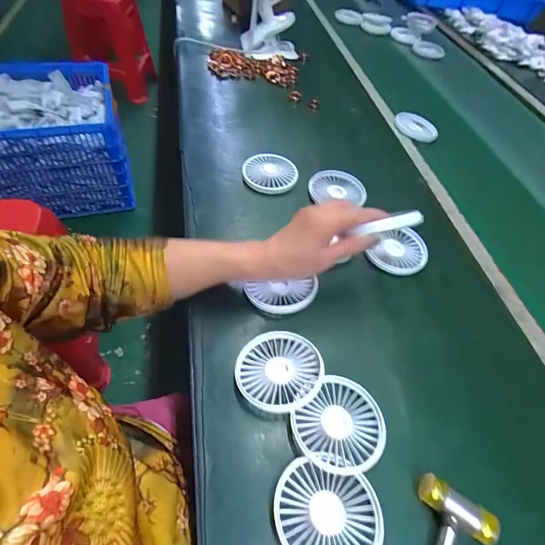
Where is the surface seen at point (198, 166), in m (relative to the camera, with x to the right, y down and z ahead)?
(-0.126, -0.181, 0.569)

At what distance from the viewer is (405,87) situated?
1.066 metres

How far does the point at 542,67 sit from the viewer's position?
1017 millimetres

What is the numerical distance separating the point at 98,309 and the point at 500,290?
514mm

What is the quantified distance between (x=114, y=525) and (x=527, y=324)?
497 mm

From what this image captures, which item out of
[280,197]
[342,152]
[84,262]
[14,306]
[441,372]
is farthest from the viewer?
[342,152]

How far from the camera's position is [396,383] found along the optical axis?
37.3 cm

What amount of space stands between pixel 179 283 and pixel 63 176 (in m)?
1.019

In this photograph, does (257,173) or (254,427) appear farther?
(257,173)

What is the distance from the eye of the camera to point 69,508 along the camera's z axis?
0.196m

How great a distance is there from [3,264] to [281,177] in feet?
1.278

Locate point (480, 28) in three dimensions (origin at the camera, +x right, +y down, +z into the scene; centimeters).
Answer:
(75.5, -88.6, 121.1)

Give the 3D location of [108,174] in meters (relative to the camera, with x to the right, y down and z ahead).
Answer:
(-0.579, -0.345, 1.179)

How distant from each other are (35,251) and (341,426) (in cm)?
31.8

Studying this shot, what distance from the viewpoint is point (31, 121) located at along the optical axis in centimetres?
105.6

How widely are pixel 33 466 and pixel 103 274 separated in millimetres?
188

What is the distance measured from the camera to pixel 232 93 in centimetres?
62.2

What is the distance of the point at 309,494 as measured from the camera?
0.951ft

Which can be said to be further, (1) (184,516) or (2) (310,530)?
(1) (184,516)

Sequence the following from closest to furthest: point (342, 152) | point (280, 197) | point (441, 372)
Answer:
1. point (441, 372)
2. point (280, 197)
3. point (342, 152)

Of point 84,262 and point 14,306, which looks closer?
point 14,306

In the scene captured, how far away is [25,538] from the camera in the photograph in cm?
16.7

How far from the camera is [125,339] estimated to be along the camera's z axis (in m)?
1.074
